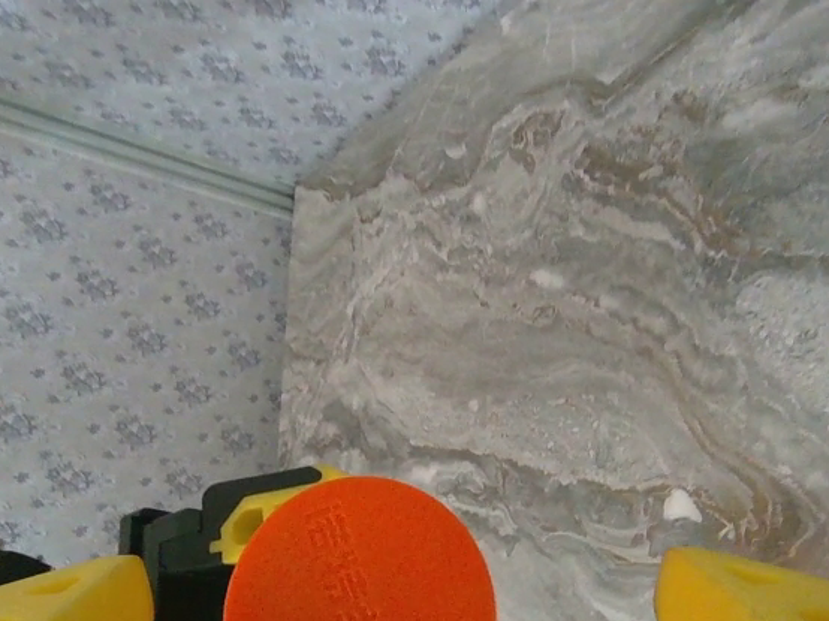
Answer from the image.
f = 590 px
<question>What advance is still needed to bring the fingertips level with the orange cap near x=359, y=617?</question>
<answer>0.006 metres</answer>
